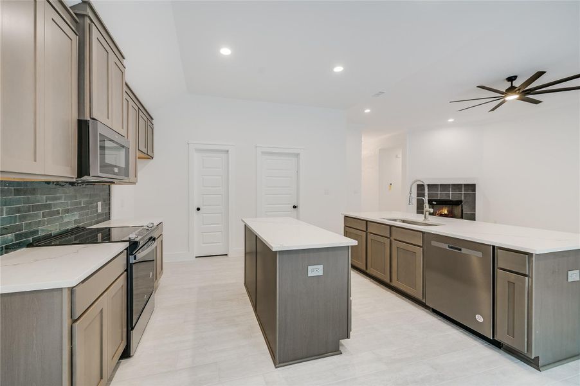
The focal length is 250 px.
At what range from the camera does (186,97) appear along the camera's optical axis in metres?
4.33

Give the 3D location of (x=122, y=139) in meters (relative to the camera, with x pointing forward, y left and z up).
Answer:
(2.20, 1.47, 0.47)

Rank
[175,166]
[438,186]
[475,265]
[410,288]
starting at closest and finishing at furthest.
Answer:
[475,265] → [410,288] → [175,166] → [438,186]

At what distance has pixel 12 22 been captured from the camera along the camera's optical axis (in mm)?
1098

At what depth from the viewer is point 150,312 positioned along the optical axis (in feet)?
7.75

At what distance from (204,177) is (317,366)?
140 inches

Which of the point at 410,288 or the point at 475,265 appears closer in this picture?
the point at 475,265

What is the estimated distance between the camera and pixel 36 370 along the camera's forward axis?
3.51 feet

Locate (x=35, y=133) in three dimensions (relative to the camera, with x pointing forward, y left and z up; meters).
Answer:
(1.23, 1.25, 0.29)

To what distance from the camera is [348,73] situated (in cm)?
354

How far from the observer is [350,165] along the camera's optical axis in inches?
247

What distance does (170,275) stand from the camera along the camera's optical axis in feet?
11.8

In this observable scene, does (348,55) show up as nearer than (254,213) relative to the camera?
Yes

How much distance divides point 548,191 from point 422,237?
14.4 feet

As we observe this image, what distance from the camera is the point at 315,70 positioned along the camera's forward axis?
3469 millimetres

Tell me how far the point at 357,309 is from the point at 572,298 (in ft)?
5.28

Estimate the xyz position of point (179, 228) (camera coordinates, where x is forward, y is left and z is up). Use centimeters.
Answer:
(431, 189, -61)

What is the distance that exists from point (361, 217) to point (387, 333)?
158cm

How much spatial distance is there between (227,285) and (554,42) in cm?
464

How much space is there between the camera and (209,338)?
210cm

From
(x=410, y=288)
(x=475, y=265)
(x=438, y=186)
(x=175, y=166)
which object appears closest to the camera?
(x=475, y=265)

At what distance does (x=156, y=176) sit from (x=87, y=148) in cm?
274

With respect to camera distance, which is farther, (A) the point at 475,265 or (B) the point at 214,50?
(B) the point at 214,50
